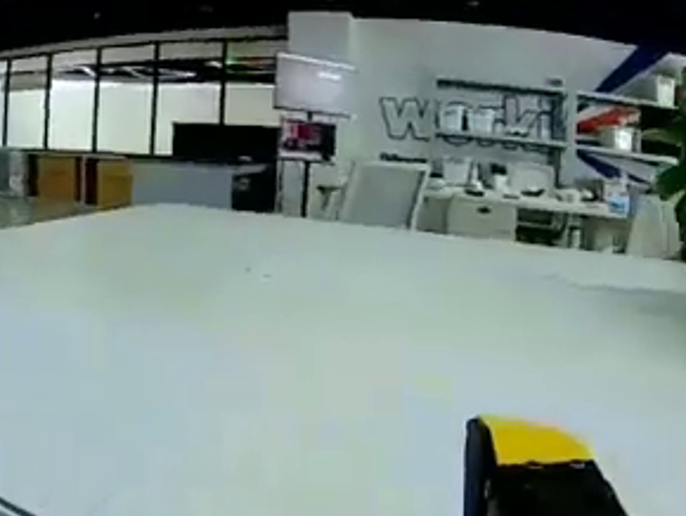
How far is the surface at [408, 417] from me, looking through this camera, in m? 0.323 meters
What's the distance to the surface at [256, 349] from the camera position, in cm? 41.2 centimeters
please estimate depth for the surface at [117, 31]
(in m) 4.958 meters
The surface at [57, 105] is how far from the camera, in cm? 501.3 centimeters
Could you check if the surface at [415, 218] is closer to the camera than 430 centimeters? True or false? True
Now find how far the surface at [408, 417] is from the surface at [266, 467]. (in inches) 4.4 inches
